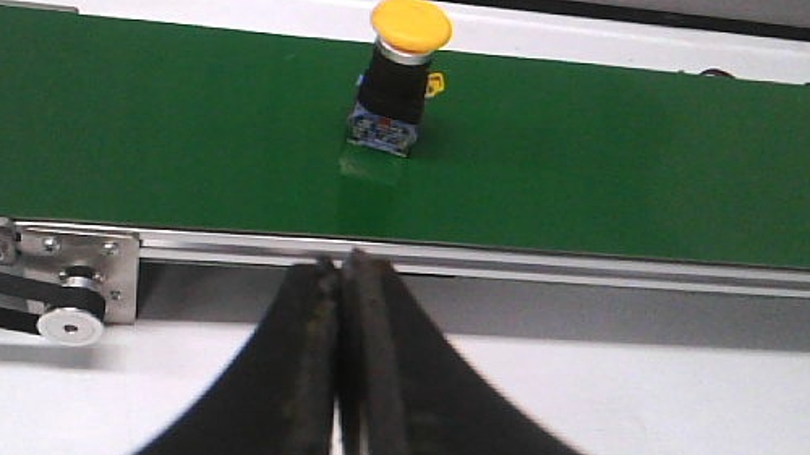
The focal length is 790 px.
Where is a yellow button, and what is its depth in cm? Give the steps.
Location: (410, 25)
Endpoints: (373, 25), (451, 25)
Size in the image = 451 - 373 = 78 px
Real size: about 3.6 cm
Distance = focal length * real size / size in the image = 790 * 3.6 / 78 = 36.5 cm
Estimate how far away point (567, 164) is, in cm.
41.8
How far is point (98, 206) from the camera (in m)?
0.350
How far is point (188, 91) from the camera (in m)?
0.414
